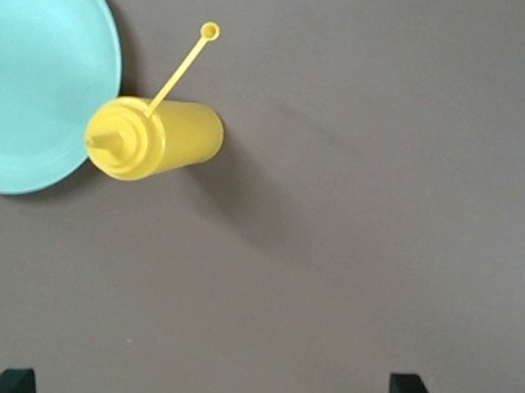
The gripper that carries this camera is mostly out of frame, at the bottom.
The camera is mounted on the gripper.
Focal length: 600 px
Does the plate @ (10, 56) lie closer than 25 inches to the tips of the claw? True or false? True.
